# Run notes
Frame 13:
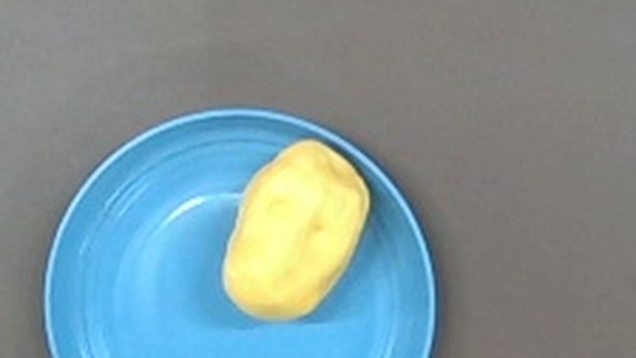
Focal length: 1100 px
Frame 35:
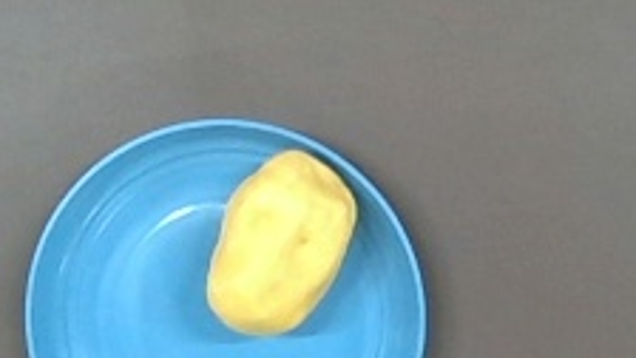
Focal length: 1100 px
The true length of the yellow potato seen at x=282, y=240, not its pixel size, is 0.090 m.
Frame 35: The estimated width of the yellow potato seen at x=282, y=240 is 0.060 m.
